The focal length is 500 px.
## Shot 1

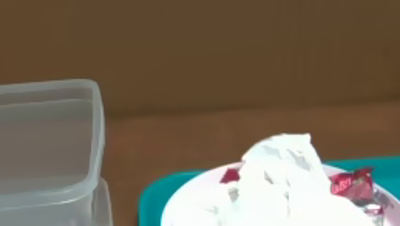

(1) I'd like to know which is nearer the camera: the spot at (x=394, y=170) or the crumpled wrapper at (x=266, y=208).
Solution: the crumpled wrapper at (x=266, y=208)
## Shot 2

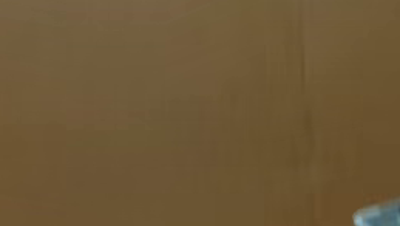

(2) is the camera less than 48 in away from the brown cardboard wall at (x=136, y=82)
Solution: yes
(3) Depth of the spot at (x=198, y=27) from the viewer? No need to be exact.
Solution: 25 in
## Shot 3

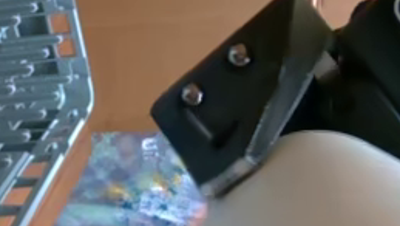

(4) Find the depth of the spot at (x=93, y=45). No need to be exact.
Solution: 35 in
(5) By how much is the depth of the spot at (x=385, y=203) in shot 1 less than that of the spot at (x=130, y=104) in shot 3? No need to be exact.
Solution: 21 in
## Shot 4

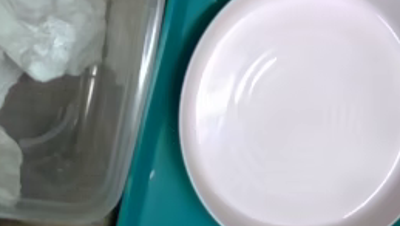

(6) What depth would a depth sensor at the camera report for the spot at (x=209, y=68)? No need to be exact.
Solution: 12 in
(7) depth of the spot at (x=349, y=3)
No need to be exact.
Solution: 13 in
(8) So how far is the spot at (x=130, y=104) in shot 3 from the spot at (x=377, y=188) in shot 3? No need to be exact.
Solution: 34 in
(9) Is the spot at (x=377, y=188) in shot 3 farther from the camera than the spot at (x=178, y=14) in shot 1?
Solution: no
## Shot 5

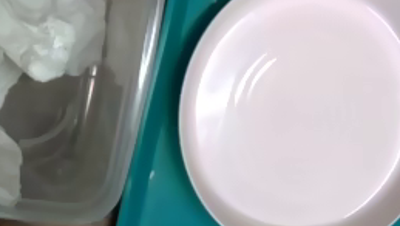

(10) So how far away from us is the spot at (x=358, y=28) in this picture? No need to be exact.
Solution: 14 in
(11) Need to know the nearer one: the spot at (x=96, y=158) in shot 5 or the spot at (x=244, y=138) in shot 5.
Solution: the spot at (x=96, y=158) in shot 5
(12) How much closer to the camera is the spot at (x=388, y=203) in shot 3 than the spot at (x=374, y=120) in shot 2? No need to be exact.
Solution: 25 in
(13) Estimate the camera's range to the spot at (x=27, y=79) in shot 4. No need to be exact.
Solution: 11 in
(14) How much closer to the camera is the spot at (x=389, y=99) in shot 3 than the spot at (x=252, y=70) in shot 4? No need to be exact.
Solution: 6 in
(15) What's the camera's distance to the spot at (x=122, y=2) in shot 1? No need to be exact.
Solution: 23 in
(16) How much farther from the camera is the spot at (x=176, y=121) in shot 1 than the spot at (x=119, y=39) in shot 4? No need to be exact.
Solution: 14 in
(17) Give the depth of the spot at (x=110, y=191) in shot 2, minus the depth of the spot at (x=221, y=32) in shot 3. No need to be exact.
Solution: -9 in
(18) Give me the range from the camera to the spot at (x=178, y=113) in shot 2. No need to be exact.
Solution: 25 in
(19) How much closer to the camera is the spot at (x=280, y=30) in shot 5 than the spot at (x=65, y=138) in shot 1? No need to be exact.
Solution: 4 in
